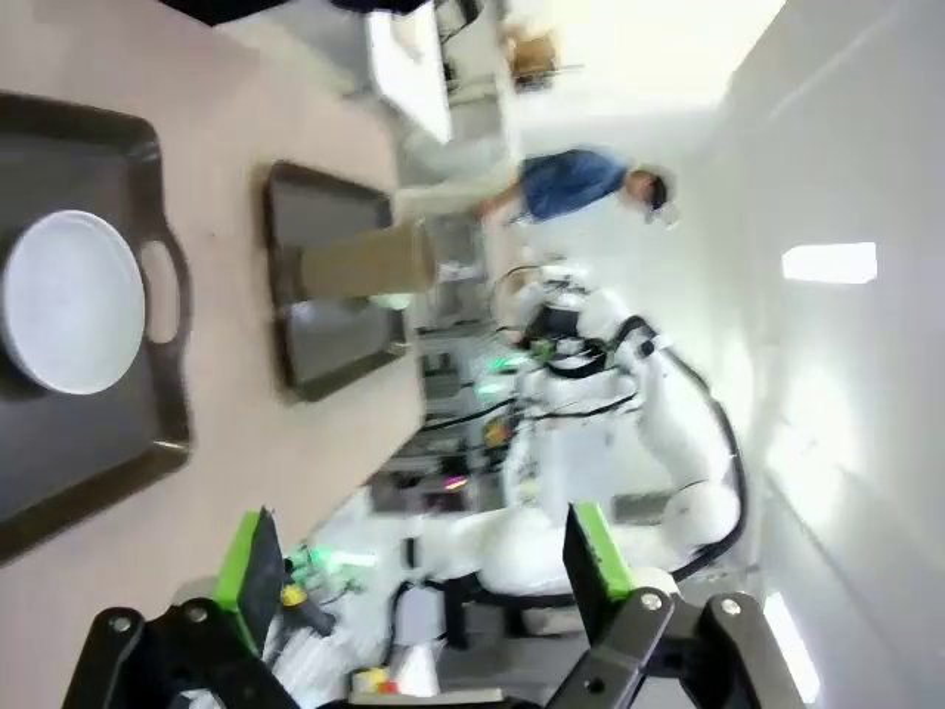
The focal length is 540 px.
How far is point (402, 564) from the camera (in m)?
0.903
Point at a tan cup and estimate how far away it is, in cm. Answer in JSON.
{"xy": [361, 262], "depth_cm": 59.8}
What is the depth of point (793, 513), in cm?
308.9
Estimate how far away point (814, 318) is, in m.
2.813
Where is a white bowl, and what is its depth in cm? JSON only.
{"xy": [71, 303], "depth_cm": 29.1}
